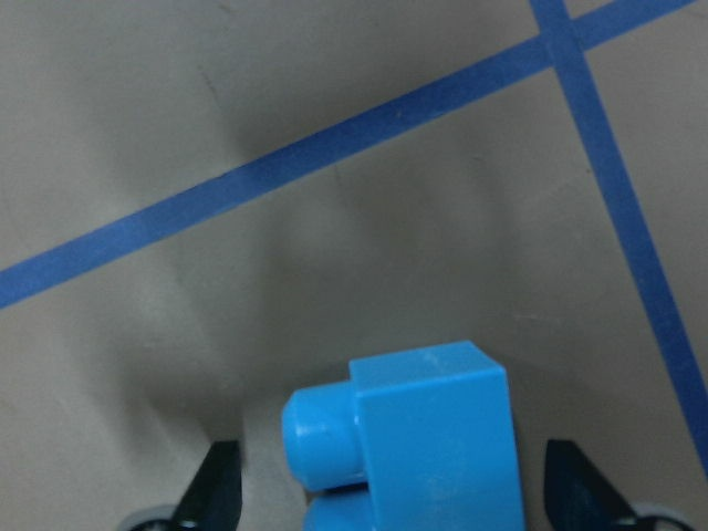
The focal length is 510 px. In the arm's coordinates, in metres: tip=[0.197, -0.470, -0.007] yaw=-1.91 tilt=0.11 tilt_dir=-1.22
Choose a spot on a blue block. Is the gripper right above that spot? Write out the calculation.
Blue block: pixel (416, 430)
Where the gripper would land: (396, 451)
Offset right in the picture ~ 0.000 m
Offset up in the picture ~ 0.019 m
Picture right, in the arm's axes = (cos(yaw), sin(yaw)) = (cos(-1.91), sin(-1.91)) = (-0.333, -0.943)
Picture up, in the arm's axes = (-sin(yaw), cos(yaw)) = (0.943, -0.333)
Move = offset right * picture right + offset up * picture up = 0.000 * (-0.333, -0.943) + 0.019 * (0.943, -0.333) = (0.018, -0.006) m
Goal = tip + move = (0.197, -0.470) + (0.018, -0.006) = (0.215, -0.476) m
Distance to move = sqrt(0.018**2 + (-0.006)**2) = 0.019 m
Lined up (within 0.02 m)? 0.019 < 0.02, so yes
